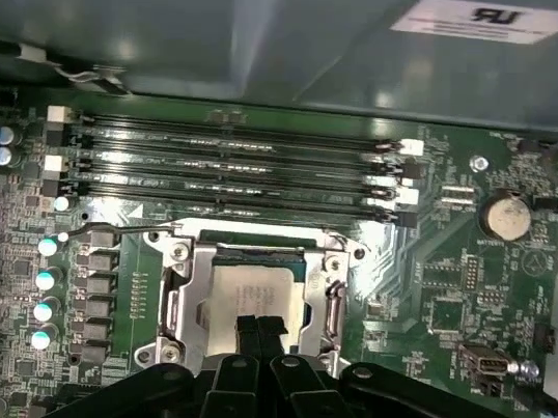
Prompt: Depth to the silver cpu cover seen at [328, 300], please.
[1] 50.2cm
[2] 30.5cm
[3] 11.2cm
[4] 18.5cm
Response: [4]

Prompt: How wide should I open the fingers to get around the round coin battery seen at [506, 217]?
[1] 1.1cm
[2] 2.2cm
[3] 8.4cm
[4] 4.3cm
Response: [2]

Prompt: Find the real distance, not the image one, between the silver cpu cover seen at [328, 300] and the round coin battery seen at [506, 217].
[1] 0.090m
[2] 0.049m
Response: [1]

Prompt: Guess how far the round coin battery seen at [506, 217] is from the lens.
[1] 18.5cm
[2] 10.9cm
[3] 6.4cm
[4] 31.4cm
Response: [1]

